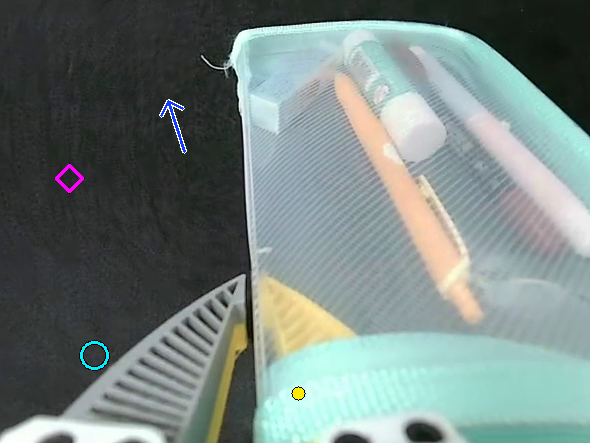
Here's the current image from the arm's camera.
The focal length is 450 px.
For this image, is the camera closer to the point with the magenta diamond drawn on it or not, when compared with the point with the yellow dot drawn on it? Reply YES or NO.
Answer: NO
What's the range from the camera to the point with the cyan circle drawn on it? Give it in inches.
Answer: 10.7 in
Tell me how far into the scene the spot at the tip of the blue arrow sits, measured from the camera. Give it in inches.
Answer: 10.0 in
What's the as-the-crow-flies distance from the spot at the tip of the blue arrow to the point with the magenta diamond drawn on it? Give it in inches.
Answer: 2.9 in
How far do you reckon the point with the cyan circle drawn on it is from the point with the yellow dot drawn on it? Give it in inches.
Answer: 9.0 in
